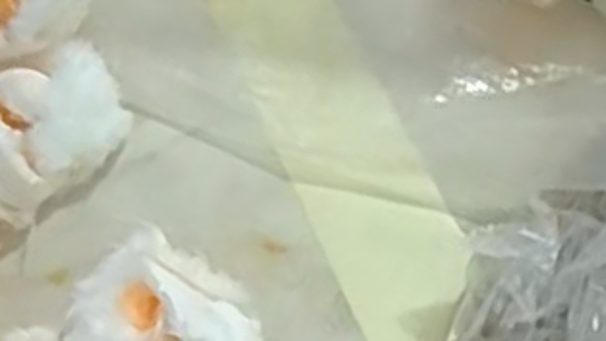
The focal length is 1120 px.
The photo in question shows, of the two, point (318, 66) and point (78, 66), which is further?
point (318, 66)

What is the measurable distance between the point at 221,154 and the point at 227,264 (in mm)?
40

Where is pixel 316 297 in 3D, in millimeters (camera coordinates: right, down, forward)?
(4, 39, 349)

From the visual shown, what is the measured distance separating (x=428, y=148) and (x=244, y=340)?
3.69 inches

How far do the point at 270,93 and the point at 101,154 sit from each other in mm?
65

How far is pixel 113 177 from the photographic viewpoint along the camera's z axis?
36.8 centimetres

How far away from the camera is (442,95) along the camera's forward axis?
14.79 inches

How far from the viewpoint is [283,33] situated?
0.395m

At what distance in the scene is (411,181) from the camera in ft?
1.201

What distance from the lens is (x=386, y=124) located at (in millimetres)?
374

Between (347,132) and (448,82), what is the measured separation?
0.039 m

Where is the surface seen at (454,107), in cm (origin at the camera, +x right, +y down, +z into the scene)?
(5.0, -2.1, 37.3)

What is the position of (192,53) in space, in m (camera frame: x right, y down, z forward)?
(-0.039, -0.041, 0.387)

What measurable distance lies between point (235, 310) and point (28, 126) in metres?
0.086

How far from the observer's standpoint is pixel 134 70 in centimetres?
37.7

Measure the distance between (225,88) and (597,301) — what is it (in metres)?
0.144

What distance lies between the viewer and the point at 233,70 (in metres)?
0.385

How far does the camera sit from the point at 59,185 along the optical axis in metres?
0.347

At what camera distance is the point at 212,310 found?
31.6 cm
